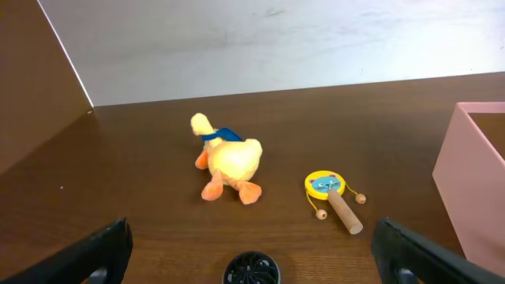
The small wooden rattle drum at pixel x=325, y=184 — how far ahead of the fingertips along the approach axis? (in cm) Digits only.

19.9

How far is it from the fingertips to the yellow plush duck at pixel x=230, y=157? (in cm) Digits only.

24.2

Measure the sideways offset of the small wooden rattle drum at pixel x=325, y=184 from the jaws. (in cm) Digits only. Count right as positive.

+9.2

